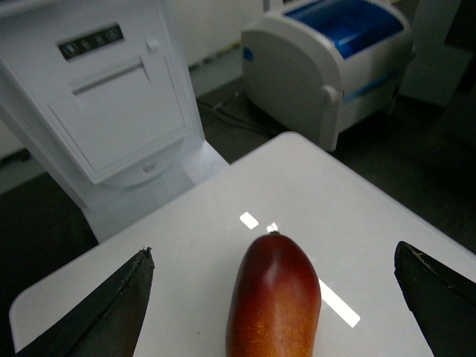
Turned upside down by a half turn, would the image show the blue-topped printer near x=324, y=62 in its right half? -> no
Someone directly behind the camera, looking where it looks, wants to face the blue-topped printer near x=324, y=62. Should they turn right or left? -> right
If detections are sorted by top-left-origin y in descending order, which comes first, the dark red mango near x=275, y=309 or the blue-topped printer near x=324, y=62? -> the dark red mango
